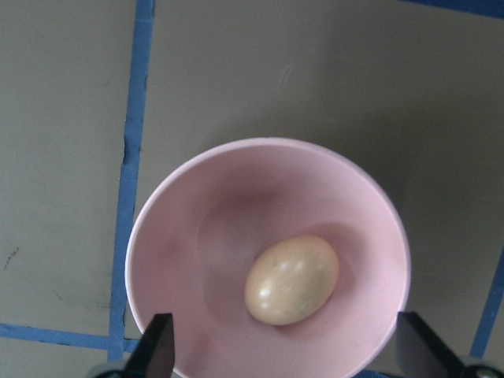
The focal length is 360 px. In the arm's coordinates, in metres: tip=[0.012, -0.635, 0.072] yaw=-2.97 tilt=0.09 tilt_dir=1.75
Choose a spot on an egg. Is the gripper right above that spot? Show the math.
Egg: at (293, 277)
Spot straight below the gripper: (277, 284)
Error right in the image ~ 0.009 m
Error up in the image ~ 0.004 m
Image right, in the arm's axes = (cos(yaw), sin(yaw)) = (cos(-2.97), sin(-2.97)) = (-0.985, -0.171)
Image up, in the arm's axes = (-sin(yaw), cos(yaw)) = (0.171, -0.985)
Move = error right * image right + error up * image up = 0.009 * (-0.985, -0.171) + 0.004 * (0.171, -0.985) = (-0.008, -0.005) m
Target = tip + move = (0.012, -0.635) + (-0.008, -0.005) = (0.004, -0.640) m
Distance to move = sqrt((-0.008)**2 + (-0.005)**2) = 0.009 m
Lined up (within 0.02 m)? 0.009 < 0.02, so yes
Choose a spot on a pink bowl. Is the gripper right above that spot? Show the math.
Pink bowl: at (247, 194)
Spot straight below the gripper: (277, 284)
Error right in the image ~ -0.016 m
Error up in the image ~ 0.044 m
Image right, in the arm's axes = (cos(yaw), sin(yaw)) = (cos(-2.97), sin(-2.97)) = (-0.985, -0.171)
Image up, in the arm's axes = (-sin(yaw), cos(yaw)) = (0.171, -0.985)
Move = error right * image right + error up * image up = -0.016 * (-0.985, -0.171) + 0.044 * (0.171, -0.985) = (0.023, -0.041) m
Target = tip + move = (0.012, -0.635) + (0.023, -0.041) = (0.035, -0.676) m
Distance to move = sqrt(0.023**2 + (-0.041)**2) = 0.047 m
Lined up (within 0.02 m)? 0.047 >= 0.02, so no
